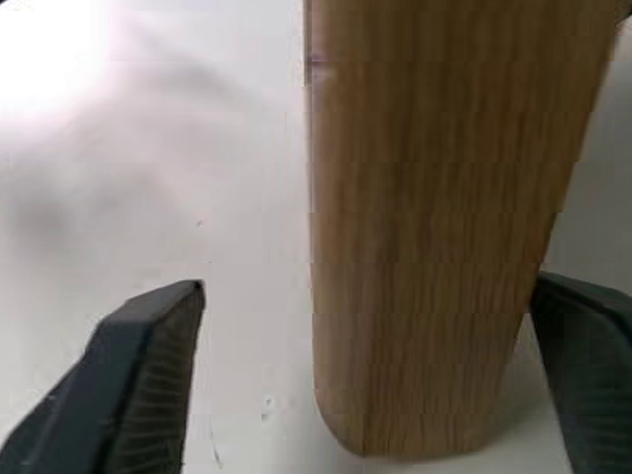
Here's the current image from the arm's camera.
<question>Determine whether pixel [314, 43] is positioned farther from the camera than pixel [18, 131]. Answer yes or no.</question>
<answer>no</answer>
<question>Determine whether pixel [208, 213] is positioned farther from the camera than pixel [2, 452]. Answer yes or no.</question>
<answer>yes</answer>
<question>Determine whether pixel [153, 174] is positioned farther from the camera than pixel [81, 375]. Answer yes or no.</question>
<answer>yes</answer>
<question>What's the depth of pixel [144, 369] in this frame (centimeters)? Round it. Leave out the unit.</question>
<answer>7</answer>
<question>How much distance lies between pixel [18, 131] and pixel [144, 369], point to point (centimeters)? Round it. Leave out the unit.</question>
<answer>30</answer>
